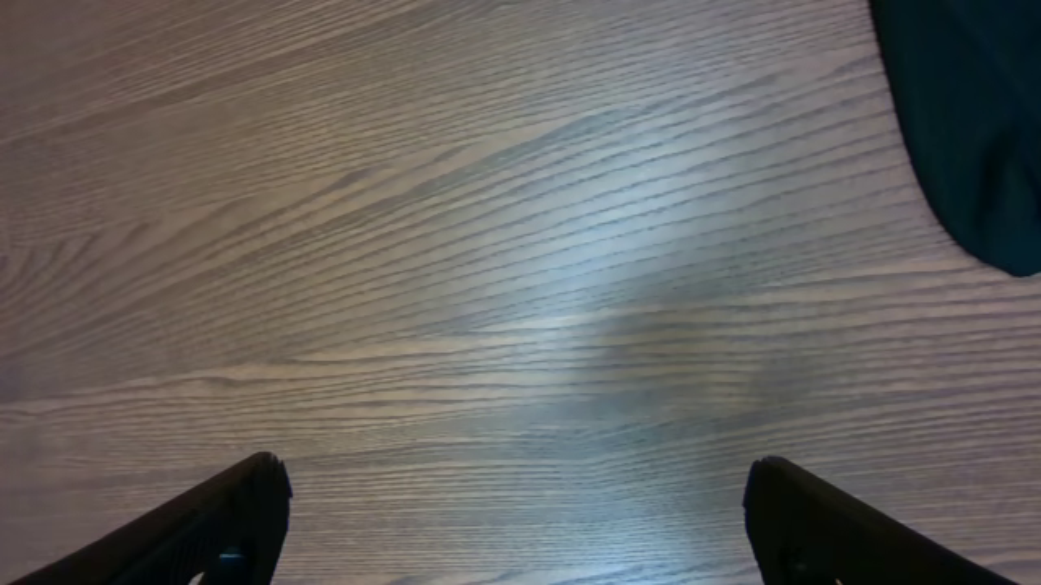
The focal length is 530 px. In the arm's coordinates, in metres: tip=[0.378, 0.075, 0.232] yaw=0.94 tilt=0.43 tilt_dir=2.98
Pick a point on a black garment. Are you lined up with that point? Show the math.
Black garment: at (960, 43)
Where the gripper would land: (593, 328)
Offset right in the image ≈ 0.188 m
Offset up in the image ≈ 0.156 m
Image right, in the arm's axes = (cos(yaw), sin(yaw)) = (cos(0.94), sin(0.94)) = (0.590, 0.808)
Image up, in the arm's axes = (-sin(yaw), cos(yaw)) = (-0.808, 0.590)
Move = offset right × image right + offset up × image up = 0.188 × (0.590, 0.808) + 0.156 × (-0.808, 0.590) = (-0.015, 0.244) m
Goal = tip + move = (0.378, 0.075) + (-0.015, 0.244) = (0.363, 0.319) m
Length of the move = √((-0.015)² + 0.244²) = 0.244 m
Lined up (within 0.02 m)? 0.244 ≥ 0.02, so no
